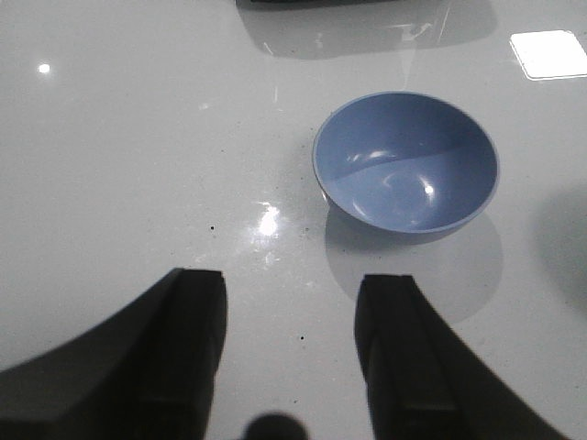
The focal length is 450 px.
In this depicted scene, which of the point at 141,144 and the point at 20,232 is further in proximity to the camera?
the point at 141,144

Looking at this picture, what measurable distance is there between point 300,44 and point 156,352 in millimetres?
460

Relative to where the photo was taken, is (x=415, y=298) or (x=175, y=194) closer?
(x=415, y=298)

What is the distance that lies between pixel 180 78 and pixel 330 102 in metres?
0.163

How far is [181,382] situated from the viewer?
80 mm

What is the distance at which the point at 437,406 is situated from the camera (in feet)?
0.237

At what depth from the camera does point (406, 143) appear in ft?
1.284

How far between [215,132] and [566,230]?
1.017 ft

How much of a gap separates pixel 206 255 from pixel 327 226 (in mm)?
100

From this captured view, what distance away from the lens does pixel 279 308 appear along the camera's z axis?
0.329 metres

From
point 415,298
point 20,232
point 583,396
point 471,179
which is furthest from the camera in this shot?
point 20,232

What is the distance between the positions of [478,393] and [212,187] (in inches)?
13.29

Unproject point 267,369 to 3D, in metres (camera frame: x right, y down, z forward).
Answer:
(-0.018, 0.115, 0.306)

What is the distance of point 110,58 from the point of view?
500 millimetres

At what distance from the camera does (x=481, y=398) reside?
2.89 inches

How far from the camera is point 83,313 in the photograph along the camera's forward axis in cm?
33.5

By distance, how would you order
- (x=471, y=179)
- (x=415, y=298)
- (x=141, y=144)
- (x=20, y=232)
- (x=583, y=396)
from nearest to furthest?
(x=415, y=298), (x=583, y=396), (x=471, y=179), (x=20, y=232), (x=141, y=144)

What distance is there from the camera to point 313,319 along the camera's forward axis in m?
0.324

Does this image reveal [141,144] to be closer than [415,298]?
No

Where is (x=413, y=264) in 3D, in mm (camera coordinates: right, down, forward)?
(91, 50, 345)

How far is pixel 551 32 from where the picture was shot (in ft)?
1.600

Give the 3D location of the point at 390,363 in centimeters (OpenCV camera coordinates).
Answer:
(1.7, 3.0, 8.2)

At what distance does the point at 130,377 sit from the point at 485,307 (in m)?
0.299
